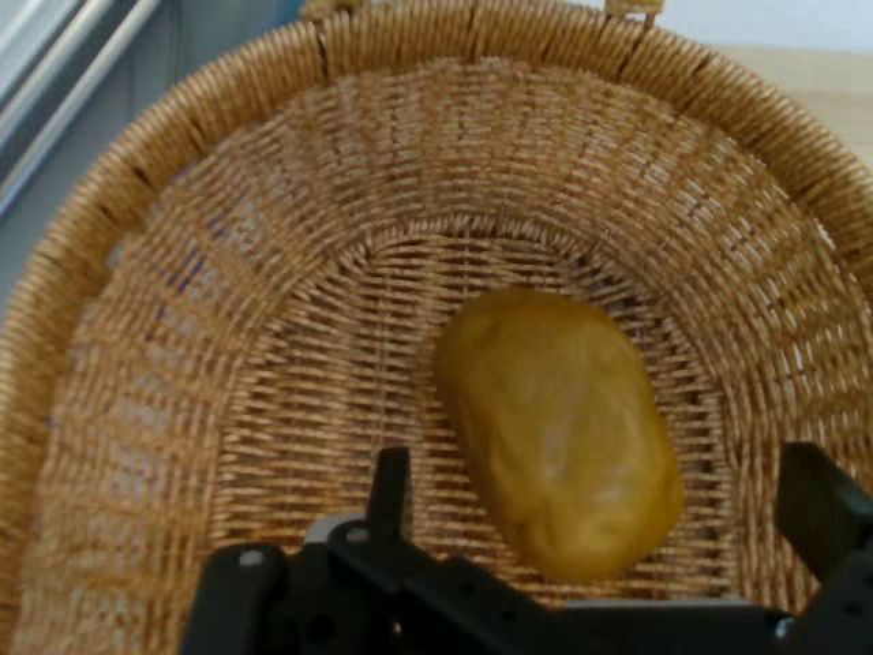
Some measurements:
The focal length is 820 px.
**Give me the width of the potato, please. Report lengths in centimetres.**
5.8 centimeters

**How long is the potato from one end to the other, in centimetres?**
9.2 centimeters

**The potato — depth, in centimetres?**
22.9 centimeters

